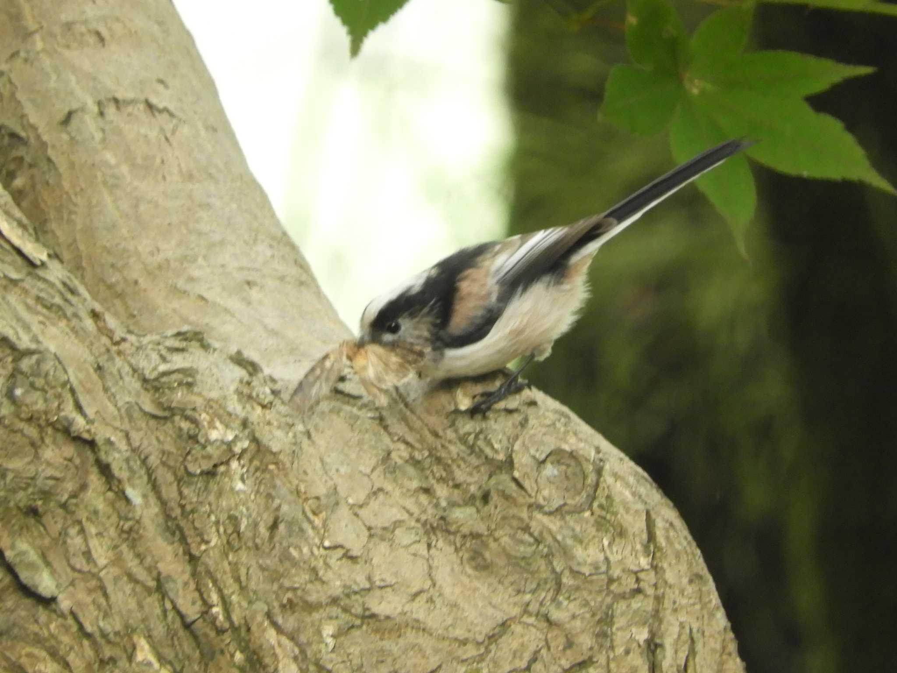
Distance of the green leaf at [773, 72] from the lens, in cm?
40.9
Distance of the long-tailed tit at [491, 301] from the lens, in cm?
44.6
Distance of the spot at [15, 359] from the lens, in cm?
35.1
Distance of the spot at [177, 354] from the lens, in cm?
38.8
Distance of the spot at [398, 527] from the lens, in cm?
39.0
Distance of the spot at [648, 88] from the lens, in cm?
41.5
